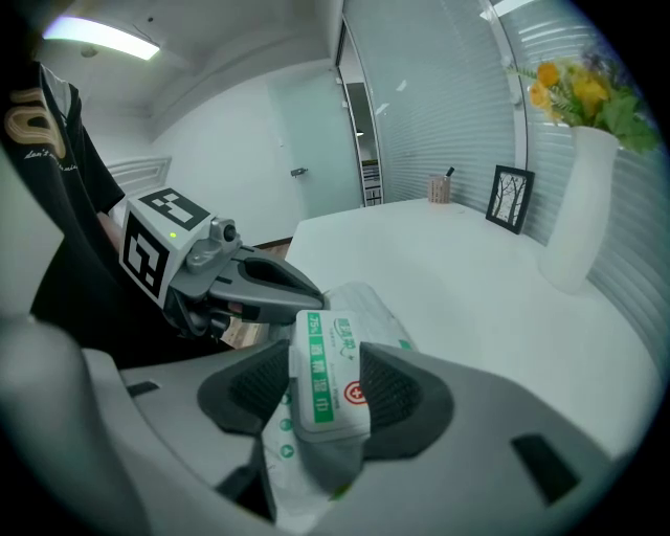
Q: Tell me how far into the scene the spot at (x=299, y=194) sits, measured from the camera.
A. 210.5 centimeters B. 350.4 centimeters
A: A
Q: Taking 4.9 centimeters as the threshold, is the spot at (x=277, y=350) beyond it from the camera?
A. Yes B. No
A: A
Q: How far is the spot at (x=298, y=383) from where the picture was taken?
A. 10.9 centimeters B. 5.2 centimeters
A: A
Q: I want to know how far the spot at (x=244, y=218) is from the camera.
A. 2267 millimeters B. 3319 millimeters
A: A
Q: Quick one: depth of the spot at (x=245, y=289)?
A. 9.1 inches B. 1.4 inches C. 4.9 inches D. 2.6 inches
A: C
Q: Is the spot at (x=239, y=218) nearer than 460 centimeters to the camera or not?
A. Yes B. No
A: A
